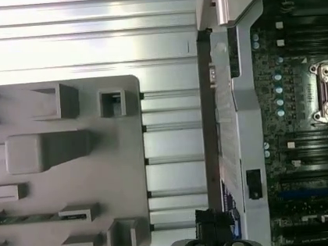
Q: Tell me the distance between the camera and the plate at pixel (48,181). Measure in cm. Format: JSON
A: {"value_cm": 38.0}
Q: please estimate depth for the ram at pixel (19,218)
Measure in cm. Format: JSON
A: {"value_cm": 37.8}
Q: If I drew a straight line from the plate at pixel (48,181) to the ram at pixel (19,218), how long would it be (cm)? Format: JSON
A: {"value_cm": 5.1}
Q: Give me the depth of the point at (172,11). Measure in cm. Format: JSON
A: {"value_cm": 37.4}
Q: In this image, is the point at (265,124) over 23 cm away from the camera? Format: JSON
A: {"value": true}
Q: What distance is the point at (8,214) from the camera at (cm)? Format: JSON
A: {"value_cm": 38.5}
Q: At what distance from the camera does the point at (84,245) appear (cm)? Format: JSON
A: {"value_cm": 35.5}
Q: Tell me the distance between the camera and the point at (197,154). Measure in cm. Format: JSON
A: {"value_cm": 37.4}
